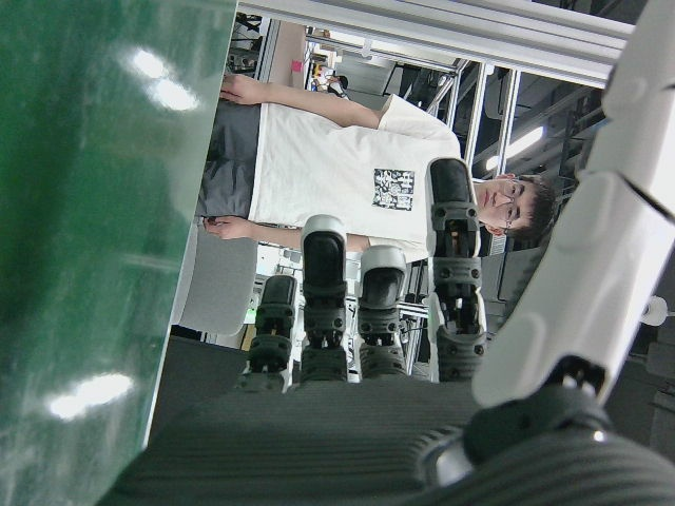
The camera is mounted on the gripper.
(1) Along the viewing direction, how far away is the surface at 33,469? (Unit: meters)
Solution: 0.161 m
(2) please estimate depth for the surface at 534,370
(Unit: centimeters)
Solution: 9.0 cm
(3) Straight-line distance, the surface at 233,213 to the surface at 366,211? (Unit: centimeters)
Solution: 38.4 cm
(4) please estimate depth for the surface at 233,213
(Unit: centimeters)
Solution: 140.9 cm
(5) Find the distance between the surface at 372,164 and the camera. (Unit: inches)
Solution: 54.9 in
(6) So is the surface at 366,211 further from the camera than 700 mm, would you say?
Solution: yep
